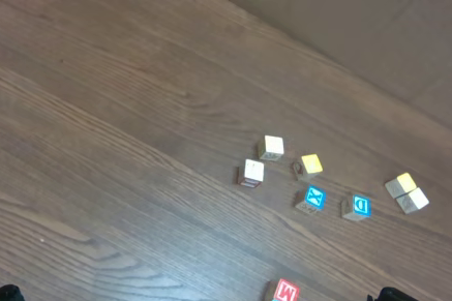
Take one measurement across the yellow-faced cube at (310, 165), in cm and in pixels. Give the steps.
True span ≈ 4.1 cm
Edges: (296, 173), (320, 161)
Span in pixels = sqrt((320 - 296)^2 + (173 - 161)^2) = 27 px
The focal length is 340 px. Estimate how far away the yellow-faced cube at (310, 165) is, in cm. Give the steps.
Distance = focal length * true span / span in pixels = 340 * 4.1 / 27 = 51.6 cm
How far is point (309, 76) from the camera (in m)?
0.65
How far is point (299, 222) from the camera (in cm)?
52.4
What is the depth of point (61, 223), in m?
0.43
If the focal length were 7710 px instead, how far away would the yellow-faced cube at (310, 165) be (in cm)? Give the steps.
Distance = focal length * true span / span in pixels = 7710 * 4.1 / 27 = 1170.8 cm
